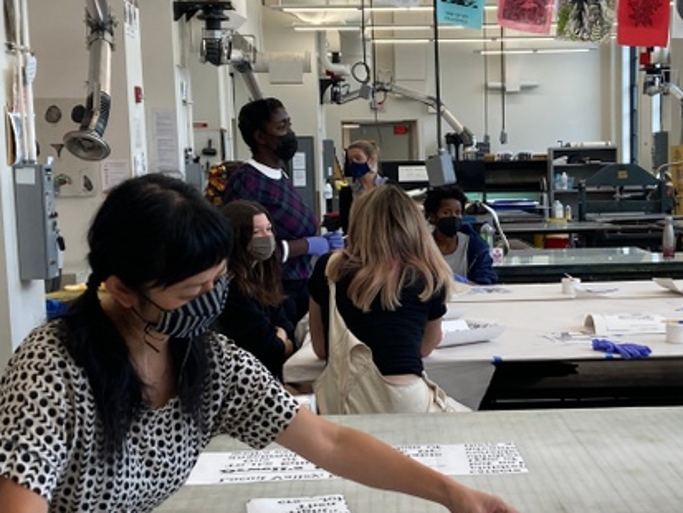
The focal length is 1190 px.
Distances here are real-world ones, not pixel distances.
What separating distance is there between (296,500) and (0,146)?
3985 mm

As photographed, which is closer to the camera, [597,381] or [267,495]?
[267,495]

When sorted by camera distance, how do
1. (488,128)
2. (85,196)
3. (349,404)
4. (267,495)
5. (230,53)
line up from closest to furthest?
(267,495) < (349,404) < (85,196) < (230,53) < (488,128)

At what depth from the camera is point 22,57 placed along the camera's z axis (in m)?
5.87

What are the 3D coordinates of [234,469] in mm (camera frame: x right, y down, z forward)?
(-183, 367, 2054)

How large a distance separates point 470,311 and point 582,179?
4726mm

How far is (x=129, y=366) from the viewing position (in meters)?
1.60

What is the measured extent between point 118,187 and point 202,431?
1.28 ft

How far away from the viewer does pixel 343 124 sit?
1885 centimetres

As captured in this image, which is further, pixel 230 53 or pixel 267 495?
pixel 230 53

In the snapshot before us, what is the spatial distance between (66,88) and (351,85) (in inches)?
297

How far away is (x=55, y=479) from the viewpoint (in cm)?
151

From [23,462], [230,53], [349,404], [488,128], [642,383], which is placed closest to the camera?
[23,462]

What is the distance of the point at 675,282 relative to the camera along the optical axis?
203 inches

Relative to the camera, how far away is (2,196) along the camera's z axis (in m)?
5.48

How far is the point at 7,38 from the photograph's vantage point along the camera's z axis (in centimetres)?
568

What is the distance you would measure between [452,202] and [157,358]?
12.5ft

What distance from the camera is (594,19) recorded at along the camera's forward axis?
6.50 m

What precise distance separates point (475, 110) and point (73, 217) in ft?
51.1

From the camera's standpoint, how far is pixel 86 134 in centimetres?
583

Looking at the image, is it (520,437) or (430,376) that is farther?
(430,376)

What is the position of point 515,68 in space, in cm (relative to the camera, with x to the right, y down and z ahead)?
(333, -357, 2268)

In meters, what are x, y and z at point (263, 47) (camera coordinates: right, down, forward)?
(-1.15, -3.17, 18.58)
